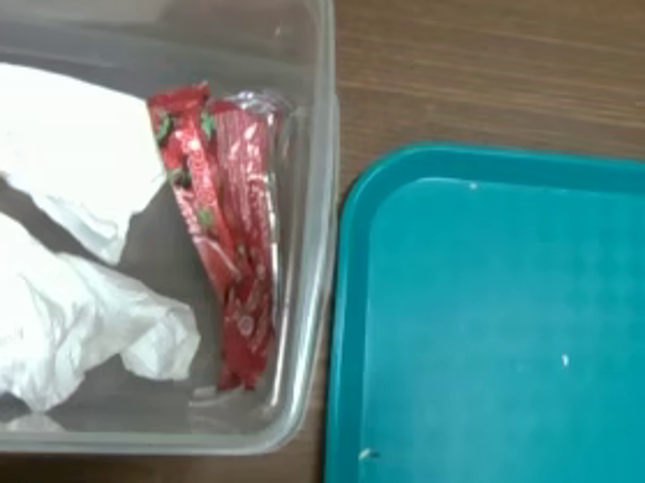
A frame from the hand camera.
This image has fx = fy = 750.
estimated depth of pixel 230,407: 0.349 meters.
est. distance pixel 297,139 to pixel 616,95: 0.182 meters.
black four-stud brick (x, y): Black four-stud brick not found.
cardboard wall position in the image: Not in this picture.
wrapper (x, y): 223,220
